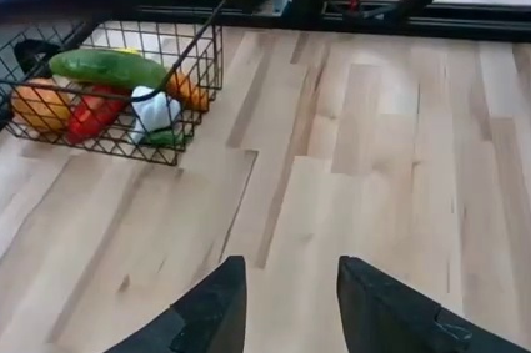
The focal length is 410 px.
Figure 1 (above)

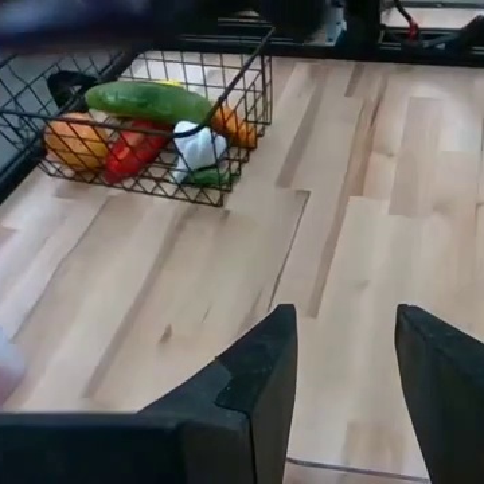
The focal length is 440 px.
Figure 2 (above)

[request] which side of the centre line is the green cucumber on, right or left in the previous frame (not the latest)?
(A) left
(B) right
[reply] A
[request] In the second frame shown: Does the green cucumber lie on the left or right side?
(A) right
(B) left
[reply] B
